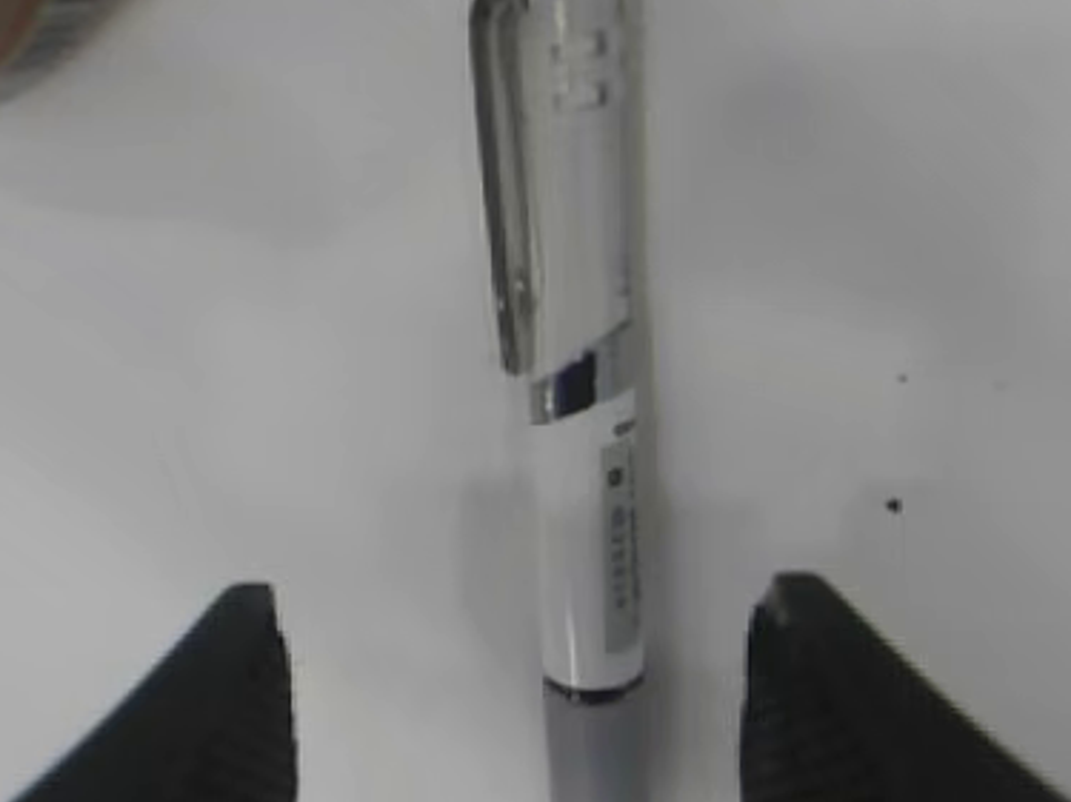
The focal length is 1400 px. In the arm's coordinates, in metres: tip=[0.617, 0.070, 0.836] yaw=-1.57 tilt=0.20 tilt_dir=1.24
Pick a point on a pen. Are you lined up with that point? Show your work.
Pen: at (552, 78)
Going straight down, the gripper lands at: (558, 461)
Offset right in the picture ~ -0.002 m
Offset up in the picture ~ 0.040 m
Picture right, in the arm's axes = (cos(yaw), sin(yaw)) = (cos(-1.57), sin(-1.57)) = (0.001, -1.000)
Picture up, in the arm's axes = (-sin(yaw), cos(yaw)) = (1.000, 0.001)
Move = offset right * picture right + offset up * picture up = -0.002 * (0.001, -1.000) + 0.040 * (1.000, 0.001) = (0.040, 0.002) m
Goal = tip + move = (0.617, 0.070) + (0.040, 0.002) = (0.657, 0.072) m
Length of the move = sqrt(0.040**2 + 0.002**2) = 0.040 m
Lined up (within 0.02 m)? 0.040 >= 0.02, so no
